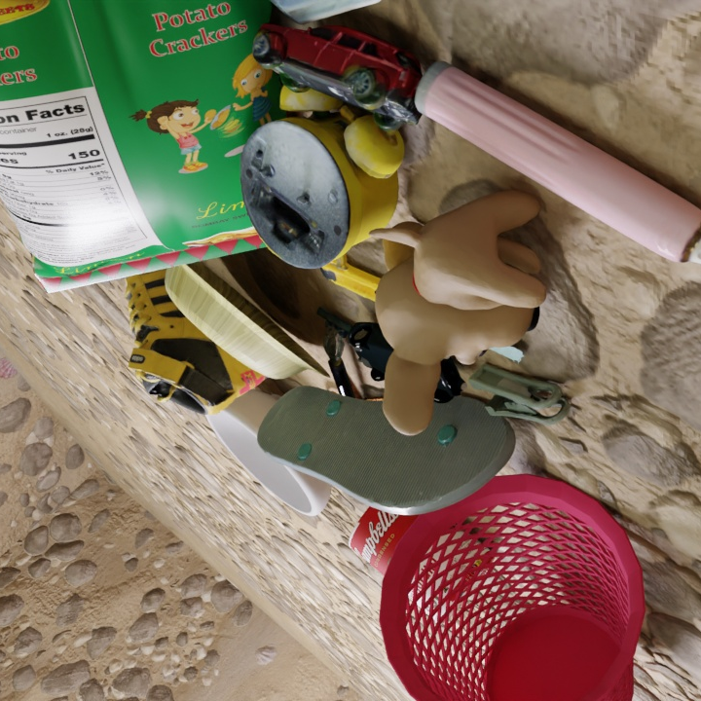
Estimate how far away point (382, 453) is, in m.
0.68
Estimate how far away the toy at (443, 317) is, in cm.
47.0
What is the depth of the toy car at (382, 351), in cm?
64.2
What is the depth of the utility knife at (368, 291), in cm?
60.5
